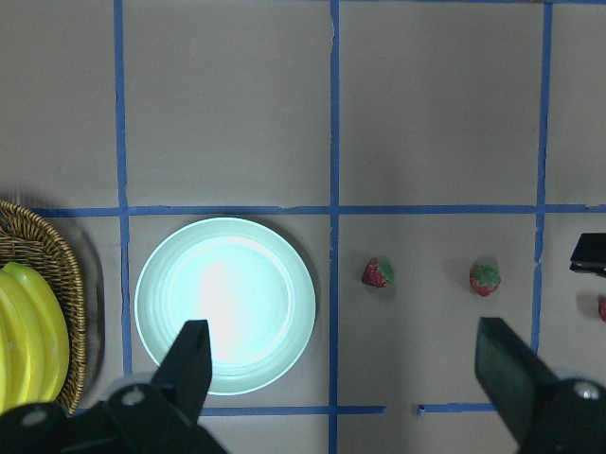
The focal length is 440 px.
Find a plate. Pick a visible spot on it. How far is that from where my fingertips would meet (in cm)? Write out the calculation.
Where the fingertips would meet: at (342, 332), depth ≈ 15.9 cm
Plate: at (228, 271), depth ≈ 50.0 cm
Ahead = object depth − fingertip depth = 50.0 − 15.9 = 34.1 cm
Right of the fingertips ≈ -10.4 cm
Down from the fingertips ≈ 1.4 cm
Total distance = √(ahead² + right² + down²) = √(34.1² + (-10.4)² + 1.4²) = 35.7 cm
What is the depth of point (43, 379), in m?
0.445
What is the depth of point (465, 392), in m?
0.527
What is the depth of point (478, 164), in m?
0.508
